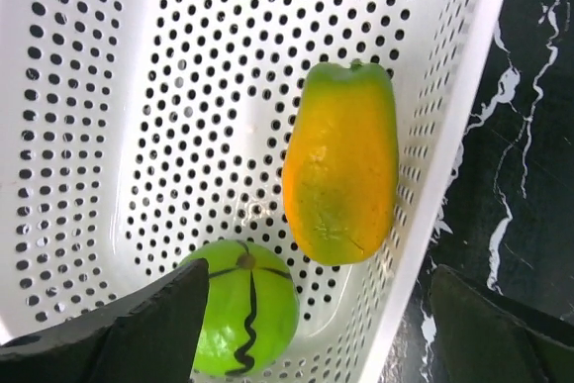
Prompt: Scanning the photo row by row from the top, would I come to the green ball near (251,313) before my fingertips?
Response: No.

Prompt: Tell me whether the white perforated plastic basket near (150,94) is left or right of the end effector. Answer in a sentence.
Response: The side of the gripper that the white perforated plastic basket near (150,94) is on is the left.

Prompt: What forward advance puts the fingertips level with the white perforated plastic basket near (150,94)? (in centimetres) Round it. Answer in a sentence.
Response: The gripper's remaining advance to be level with the white perforated plastic basket near (150,94) is 17 cm.

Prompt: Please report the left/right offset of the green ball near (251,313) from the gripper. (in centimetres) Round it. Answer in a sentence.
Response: To line the gripper up with the green ball near (251,313), it needs to move 3 cm to the left.

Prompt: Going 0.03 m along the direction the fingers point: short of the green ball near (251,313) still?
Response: No

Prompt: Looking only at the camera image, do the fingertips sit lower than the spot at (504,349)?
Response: No.

